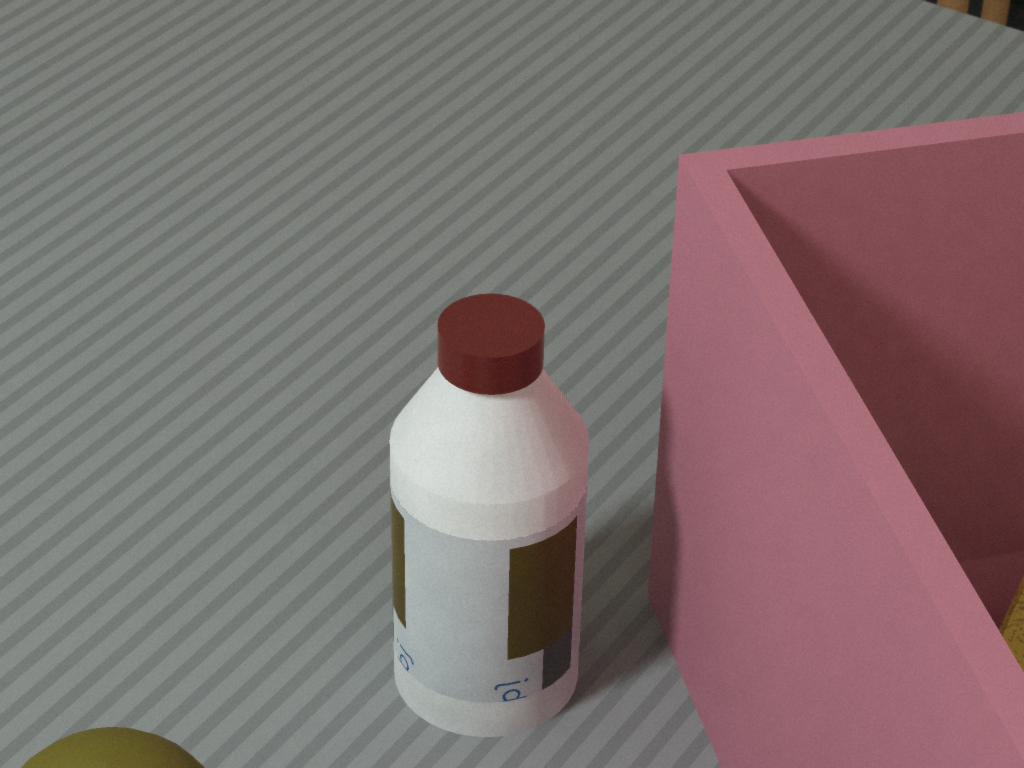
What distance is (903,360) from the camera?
71.7cm

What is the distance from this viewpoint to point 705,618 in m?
0.702

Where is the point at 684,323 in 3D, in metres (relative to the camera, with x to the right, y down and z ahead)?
(0.050, -0.018, 0.680)

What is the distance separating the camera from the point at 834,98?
1015 millimetres

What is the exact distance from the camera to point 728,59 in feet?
3.412

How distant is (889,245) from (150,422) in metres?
0.285

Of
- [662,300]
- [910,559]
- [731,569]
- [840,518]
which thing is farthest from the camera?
[662,300]

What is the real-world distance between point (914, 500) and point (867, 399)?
0.179 meters

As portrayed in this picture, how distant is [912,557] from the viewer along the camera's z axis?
0.530 meters

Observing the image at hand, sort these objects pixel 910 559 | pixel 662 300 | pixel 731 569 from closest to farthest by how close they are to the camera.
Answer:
pixel 910 559
pixel 731 569
pixel 662 300

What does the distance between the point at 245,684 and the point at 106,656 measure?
1.82 inches

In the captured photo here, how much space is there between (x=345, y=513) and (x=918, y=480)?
19.2 centimetres

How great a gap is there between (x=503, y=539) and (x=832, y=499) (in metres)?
0.123

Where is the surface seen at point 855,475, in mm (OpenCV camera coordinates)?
(81, 22, 557)

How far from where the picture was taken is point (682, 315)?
2.234ft

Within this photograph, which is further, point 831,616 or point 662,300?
point 662,300

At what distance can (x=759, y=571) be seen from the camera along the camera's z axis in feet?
2.107

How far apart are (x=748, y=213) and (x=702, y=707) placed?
6.54 inches

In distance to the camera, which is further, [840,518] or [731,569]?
[731,569]

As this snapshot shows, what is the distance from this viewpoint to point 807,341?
0.594 metres

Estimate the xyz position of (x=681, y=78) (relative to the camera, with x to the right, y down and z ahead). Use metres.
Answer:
(0.074, -0.133, 1.026)

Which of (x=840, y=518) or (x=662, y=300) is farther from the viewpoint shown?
(x=662, y=300)

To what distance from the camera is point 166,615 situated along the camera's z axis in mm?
756
